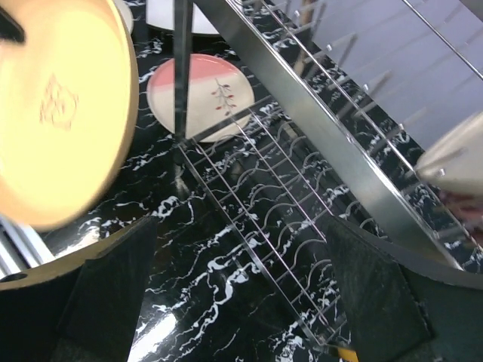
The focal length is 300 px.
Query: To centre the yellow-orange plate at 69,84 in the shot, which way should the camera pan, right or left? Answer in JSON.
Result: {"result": "left"}
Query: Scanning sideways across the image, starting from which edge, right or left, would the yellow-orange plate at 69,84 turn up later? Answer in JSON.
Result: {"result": "right"}
